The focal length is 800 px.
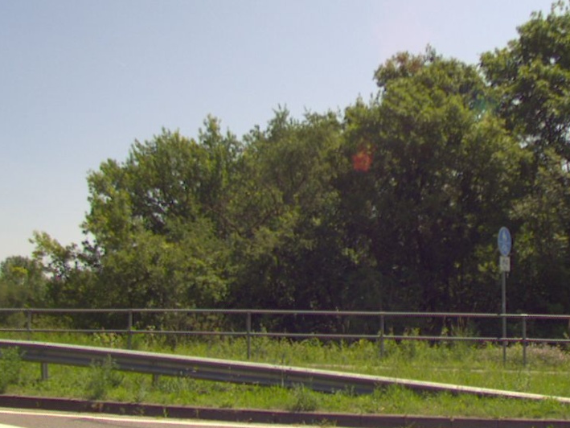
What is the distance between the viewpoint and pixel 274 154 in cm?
3103

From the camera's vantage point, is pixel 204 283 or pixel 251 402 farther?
pixel 204 283

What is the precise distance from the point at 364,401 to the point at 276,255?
17.1 metres

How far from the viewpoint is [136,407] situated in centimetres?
992

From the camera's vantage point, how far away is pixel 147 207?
3534cm

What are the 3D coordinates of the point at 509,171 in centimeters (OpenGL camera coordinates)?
(738, 135, -2635)

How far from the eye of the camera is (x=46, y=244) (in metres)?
36.4

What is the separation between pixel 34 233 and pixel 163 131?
7246mm

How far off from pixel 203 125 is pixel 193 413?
29419 mm

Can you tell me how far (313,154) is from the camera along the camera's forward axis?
31.4 m

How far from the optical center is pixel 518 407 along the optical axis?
9.11 metres

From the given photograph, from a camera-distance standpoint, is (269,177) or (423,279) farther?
(269,177)

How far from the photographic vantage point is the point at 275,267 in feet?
82.9

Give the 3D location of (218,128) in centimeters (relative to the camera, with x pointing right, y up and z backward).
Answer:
(-313, 390, -3836)

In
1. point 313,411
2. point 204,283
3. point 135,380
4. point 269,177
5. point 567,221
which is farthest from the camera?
point 269,177

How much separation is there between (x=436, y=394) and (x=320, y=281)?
15748 millimetres

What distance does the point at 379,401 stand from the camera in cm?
947

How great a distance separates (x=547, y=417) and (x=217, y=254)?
24552mm

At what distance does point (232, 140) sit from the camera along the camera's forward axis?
3741 cm

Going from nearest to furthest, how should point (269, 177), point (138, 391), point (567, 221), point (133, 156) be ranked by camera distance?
1. point (138, 391)
2. point (567, 221)
3. point (269, 177)
4. point (133, 156)

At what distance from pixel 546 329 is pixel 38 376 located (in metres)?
17.0

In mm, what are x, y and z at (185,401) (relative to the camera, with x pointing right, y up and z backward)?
(-1243, -2276, -9887)
